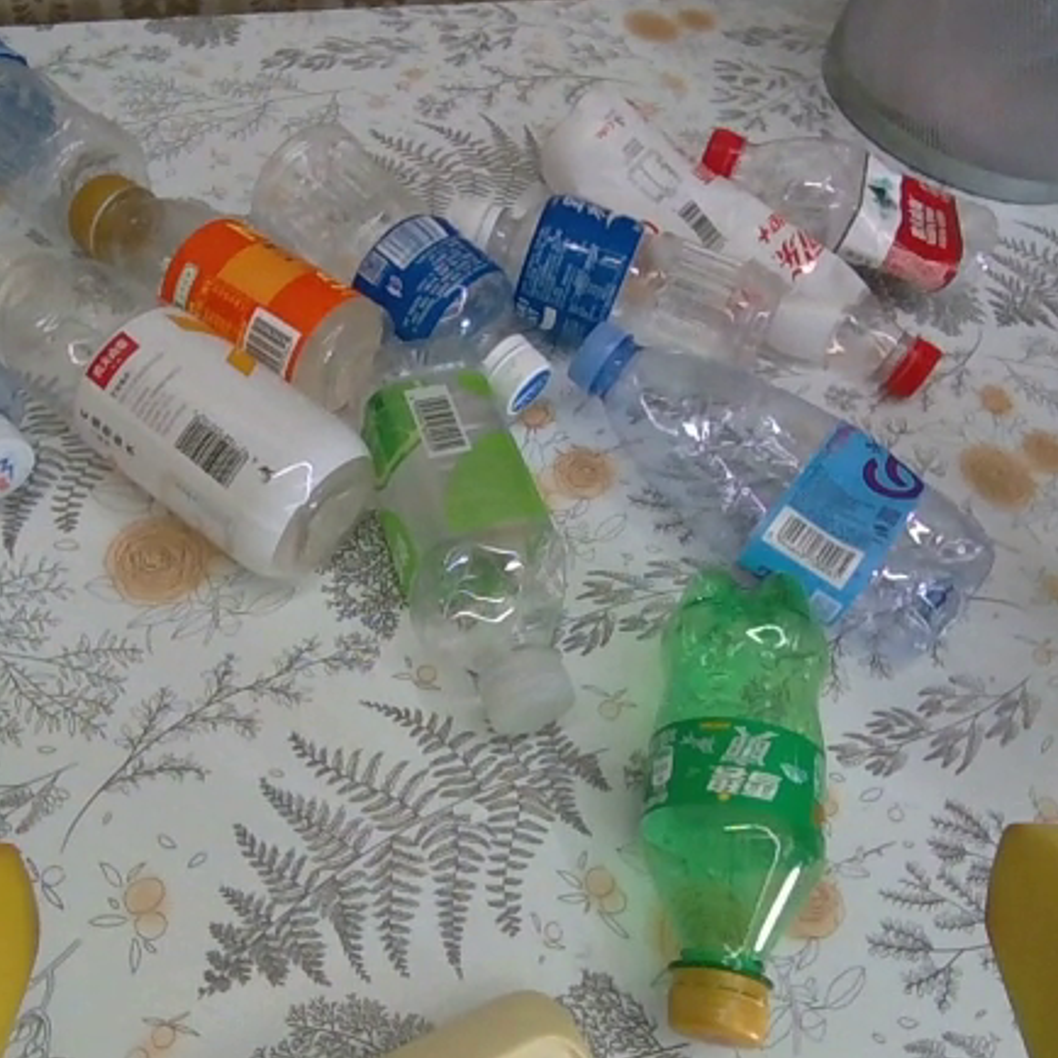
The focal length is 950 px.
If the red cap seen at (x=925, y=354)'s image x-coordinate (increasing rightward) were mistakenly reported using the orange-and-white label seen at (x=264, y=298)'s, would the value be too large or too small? Too small
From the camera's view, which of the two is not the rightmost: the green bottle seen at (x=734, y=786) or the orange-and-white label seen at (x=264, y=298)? The orange-and-white label
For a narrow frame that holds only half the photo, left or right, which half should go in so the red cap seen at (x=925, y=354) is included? Right
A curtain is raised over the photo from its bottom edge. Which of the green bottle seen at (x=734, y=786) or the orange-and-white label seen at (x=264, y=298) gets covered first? The green bottle
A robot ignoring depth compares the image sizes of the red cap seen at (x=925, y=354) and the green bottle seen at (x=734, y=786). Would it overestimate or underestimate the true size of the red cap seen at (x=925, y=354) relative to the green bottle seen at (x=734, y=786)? Underestimate
